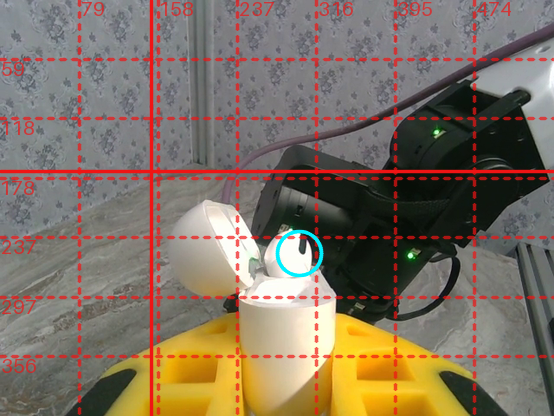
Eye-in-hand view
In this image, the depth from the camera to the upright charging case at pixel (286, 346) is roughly 6.6 cm.
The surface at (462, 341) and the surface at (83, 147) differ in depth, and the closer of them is the surface at (462, 341).
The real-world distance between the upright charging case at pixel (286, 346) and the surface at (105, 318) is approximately 40.3 cm.
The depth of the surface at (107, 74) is 59.7 cm.
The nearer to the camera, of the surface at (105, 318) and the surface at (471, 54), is the surface at (105, 318).
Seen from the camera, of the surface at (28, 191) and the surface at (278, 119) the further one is the surface at (278, 119).
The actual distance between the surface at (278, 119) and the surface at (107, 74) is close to 34.7 cm.
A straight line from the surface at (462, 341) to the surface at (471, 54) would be 45.8 cm long.
